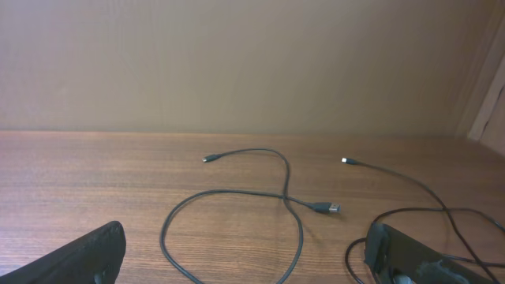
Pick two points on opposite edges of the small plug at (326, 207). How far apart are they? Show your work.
Physical span ≈ 4.2 cm
Opposite edges: (311, 207), (340, 207)
Span in pixels = 340 - 311 = 29 px
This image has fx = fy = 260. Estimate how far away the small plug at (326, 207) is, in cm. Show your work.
Distance from the camera = focal length · physical span / span in pixels = 260 · 4.2 / 29 = 37.7 cm
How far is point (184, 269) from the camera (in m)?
0.294
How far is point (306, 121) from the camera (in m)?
0.642
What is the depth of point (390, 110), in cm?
62.8
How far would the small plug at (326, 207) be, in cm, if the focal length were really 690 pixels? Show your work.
Distance from the camera = focal length · physical span / span in pixels = 690 · 4.2 / 29 = 99.9 cm
